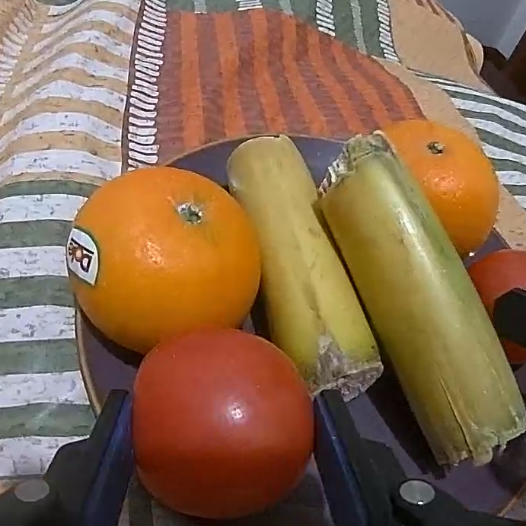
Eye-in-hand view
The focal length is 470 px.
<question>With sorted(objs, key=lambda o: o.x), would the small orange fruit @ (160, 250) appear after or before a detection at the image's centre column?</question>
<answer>before</answer>
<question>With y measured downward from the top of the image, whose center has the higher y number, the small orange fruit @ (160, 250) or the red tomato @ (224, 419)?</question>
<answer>the red tomato</answer>
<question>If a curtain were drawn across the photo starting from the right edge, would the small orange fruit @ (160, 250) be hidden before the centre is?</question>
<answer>no</answer>
